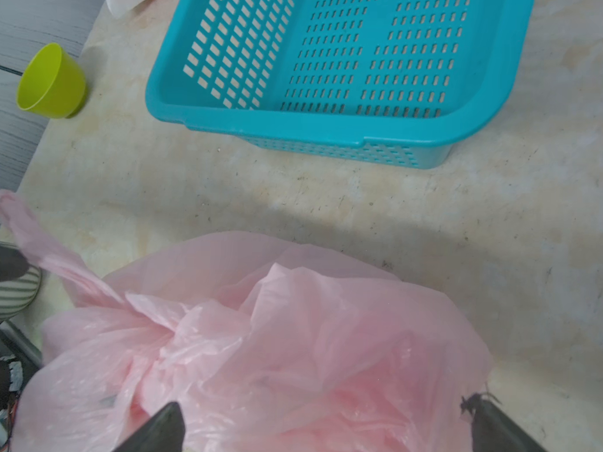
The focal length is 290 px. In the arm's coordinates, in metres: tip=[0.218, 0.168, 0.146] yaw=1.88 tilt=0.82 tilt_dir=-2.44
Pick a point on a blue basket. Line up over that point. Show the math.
Blue basket: pixel (362, 60)
Where the gripper would land: (401, 362)
Gap right in the picture ≈ -0.019 m
Gap up in the picture ≈ 0.251 m
Picture right, in the arm's axes = (cos(yaw), sin(yaw)) = (cos(1.88), sin(1.88)) = (-0.304, 0.953)
Picture up, in the arm's axes = (-sin(yaw), cos(yaw)) = (-0.953, -0.304)
Move = gap right · picture right + gap up · picture up = -0.019 · (-0.304, 0.953) + 0.251 · (-0.953, -0.304) = (-0.233, -0.094) m
Target = tip + move = (0.218, 0.168) + (-0.233, -0.094) = (-0.015, 0.074) m
Length of the move = √((-0.233)² + (-0.094)²) = 0.251 m
Lined up before moving (within 0.02 m)? 0.251 ≥ 0.02, so no
